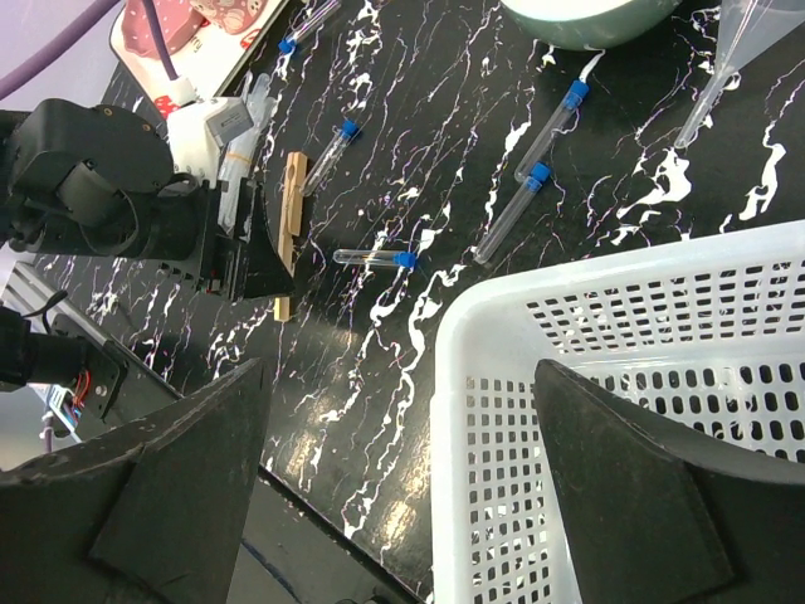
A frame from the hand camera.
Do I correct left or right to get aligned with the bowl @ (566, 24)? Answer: right
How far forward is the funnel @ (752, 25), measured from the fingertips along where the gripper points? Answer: 24.9 centimetres
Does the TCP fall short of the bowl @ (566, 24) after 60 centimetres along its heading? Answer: no
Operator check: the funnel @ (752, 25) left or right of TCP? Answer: right
